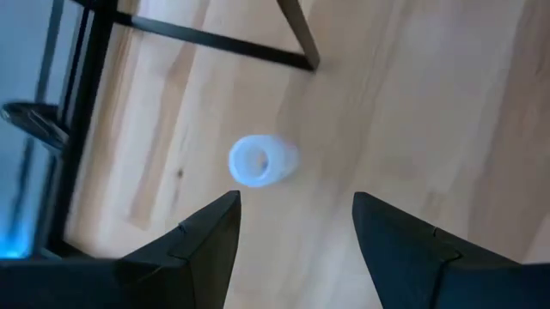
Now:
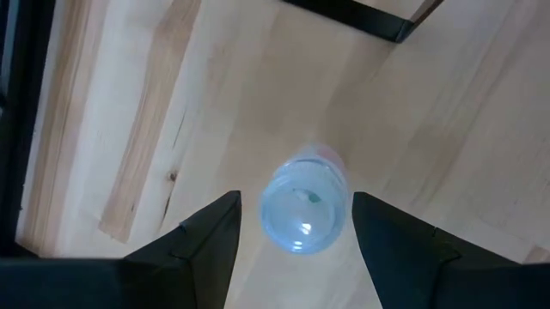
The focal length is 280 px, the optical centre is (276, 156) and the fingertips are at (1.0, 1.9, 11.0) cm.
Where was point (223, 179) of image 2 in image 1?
[216, 173]
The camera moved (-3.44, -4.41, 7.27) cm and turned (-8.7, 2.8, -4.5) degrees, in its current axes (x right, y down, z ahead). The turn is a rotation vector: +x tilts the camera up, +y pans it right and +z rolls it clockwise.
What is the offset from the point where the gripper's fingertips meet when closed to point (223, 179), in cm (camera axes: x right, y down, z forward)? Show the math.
Same point in image 1: (216, 173)
Lens distortion: small
Corrected for the turn = (216, 173) rotated by (8.7, -2.8, 4.5) degrees = (202, 125)
Parallax in y = 125 - 179 = -54 px
Pixels from centre = 125 - 156 = -31 px
Depth = (focal length * move down - pixels from centre * move ahead) / parallax = (280 * (-4.41) - (-31) * 7.27) / (-54) = (-1234.8 - (-225.37)) / (-54) = -1009.43 / (-54) = 18.7 cm
Right of the camera = (x - centre x) * depth / focal length = (223 - 276) * 18.7 / 280 = -3.5 cm
Down from the camera = (y - centre y) * depth / focal length = (179 - 156) * 18.7 / 280 = 1.5 cm
From the fingertips = (right, down, depth) - fingertips = (-3.5, 1.5, 18.7) - (1.0, 1.9, 11.0) = (-4.5, -0.4, 7.7) cm
Between the fingers? no
